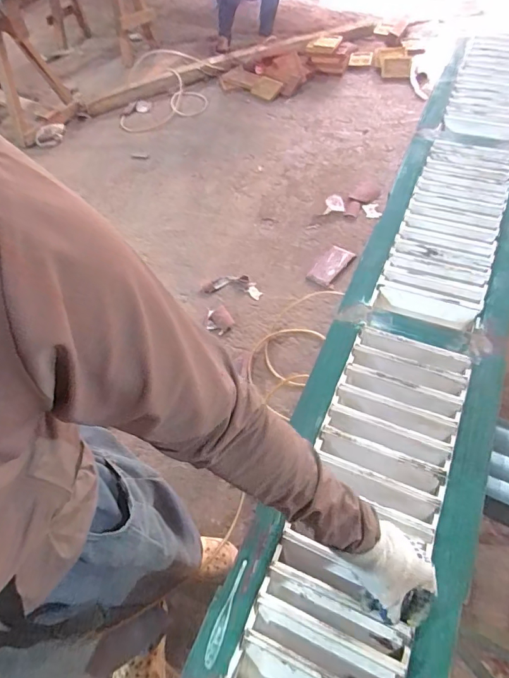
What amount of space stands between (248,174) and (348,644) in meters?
2.048

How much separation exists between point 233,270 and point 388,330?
114.4 cm

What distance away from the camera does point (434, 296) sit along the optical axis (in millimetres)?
779

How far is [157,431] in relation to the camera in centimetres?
30.9

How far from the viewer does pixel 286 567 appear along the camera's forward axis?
0.549 m

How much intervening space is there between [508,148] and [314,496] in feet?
3.205

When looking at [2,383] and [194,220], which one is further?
[194,220]

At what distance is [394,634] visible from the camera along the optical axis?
502 mm

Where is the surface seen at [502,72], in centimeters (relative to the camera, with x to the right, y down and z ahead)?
(67.2, -72.1, 119.1)

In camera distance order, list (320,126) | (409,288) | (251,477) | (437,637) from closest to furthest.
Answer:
(251,477), (437,637), (409,288), (320,126)

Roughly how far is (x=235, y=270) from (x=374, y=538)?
1461mm

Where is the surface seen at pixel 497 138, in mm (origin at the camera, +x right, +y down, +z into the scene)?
(562, -466, 1016)

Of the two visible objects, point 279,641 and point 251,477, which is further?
point 279,641

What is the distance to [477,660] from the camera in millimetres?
780

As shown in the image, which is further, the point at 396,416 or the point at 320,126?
the point at 320,126

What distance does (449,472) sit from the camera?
610mm

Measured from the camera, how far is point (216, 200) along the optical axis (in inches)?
83.75

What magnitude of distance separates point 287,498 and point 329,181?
6.392ft

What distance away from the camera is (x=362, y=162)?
221.1cm

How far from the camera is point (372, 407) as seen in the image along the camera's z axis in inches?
26.16

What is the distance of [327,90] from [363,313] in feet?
7.560

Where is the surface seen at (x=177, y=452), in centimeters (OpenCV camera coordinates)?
(-6.5, 9.5, 36.9)

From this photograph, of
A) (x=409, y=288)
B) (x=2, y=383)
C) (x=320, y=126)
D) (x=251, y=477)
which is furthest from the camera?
(x=320, y=126)
